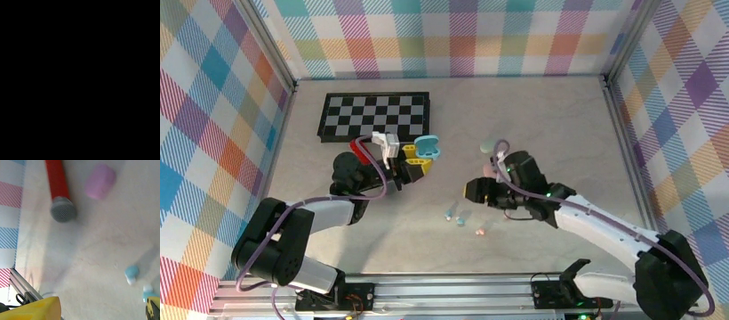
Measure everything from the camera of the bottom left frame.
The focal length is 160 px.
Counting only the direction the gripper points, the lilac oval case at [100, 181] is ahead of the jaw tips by 199 millimeters.
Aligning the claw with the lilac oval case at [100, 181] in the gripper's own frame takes 2 millimeters left and 55 millimeters up.
